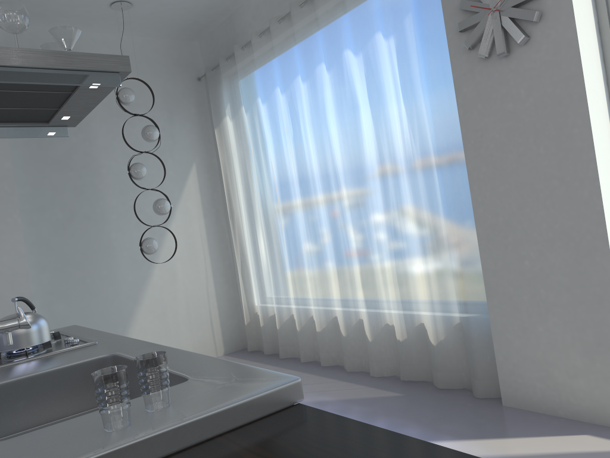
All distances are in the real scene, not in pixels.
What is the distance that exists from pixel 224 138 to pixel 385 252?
2518mm

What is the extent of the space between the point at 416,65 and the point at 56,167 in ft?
11.2

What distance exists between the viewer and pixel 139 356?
1208 millimetres

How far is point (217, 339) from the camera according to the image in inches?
228

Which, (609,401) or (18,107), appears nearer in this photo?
(18,107)

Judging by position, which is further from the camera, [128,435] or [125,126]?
[125,126]

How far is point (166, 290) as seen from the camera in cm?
549

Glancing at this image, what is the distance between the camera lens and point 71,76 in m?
2.13

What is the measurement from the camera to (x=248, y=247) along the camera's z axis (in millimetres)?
5567

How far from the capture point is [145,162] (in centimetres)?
548

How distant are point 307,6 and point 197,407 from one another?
390cm

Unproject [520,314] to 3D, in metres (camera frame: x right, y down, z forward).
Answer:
(1.25, 0.49, 3.05)

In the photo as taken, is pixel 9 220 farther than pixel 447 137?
Yes

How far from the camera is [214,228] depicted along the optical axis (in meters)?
5.88

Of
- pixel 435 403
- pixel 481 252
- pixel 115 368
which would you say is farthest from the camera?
pixel 435 403

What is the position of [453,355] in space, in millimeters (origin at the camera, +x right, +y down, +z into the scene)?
(1006, 860, 3590)

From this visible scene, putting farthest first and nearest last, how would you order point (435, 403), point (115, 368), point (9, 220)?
point (9, 220) → point (435, 403) → point (115, 368)

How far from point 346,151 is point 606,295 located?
6.88 ft

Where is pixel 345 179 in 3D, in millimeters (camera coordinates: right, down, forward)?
(316, -386, 4146)

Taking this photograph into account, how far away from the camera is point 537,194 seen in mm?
2881

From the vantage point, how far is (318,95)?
4.36 metres

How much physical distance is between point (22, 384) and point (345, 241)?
2.89 m

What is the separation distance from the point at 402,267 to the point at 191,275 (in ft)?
8.76
